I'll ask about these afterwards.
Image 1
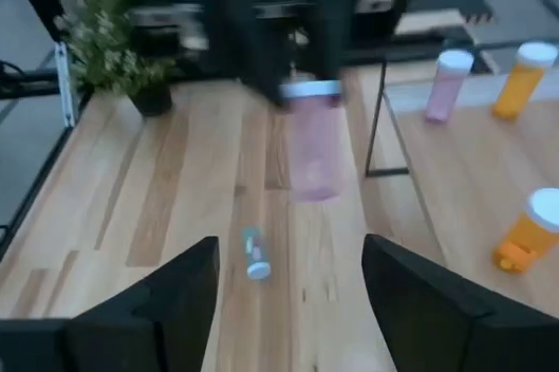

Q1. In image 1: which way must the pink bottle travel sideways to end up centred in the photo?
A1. left

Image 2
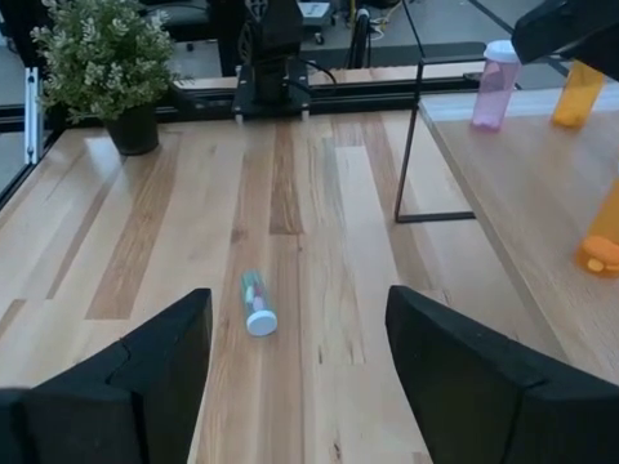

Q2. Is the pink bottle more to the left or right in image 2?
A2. right

